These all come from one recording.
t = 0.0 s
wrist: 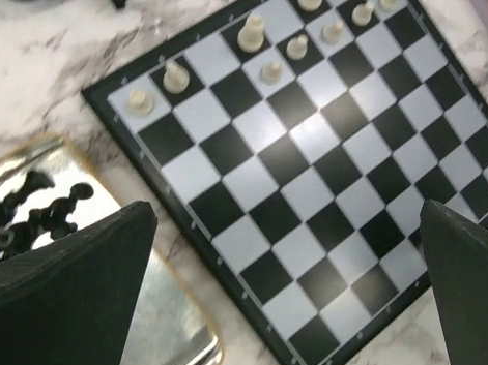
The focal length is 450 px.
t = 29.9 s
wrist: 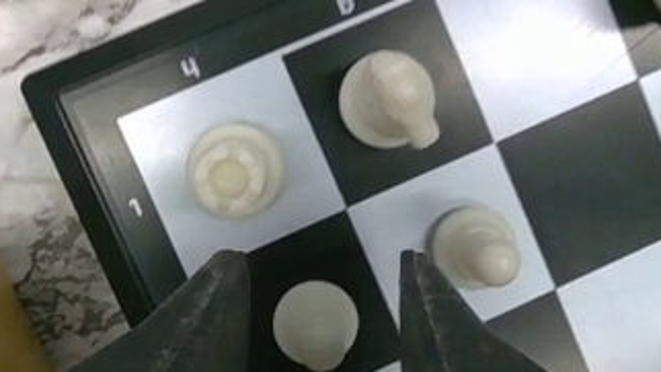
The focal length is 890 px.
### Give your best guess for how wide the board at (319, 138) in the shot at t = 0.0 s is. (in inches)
That'd be about 10.9 inches.

